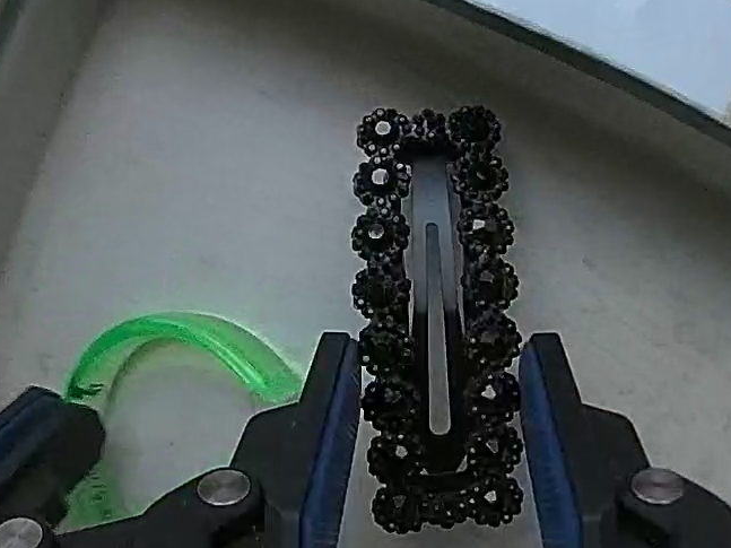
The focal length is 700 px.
In reality, the black beaded hair clip seen at (x=432, y=234) is 1 in wide.
Physically, the black beaded hair clip seen at (x=432, y=234) is about 3 in in length.
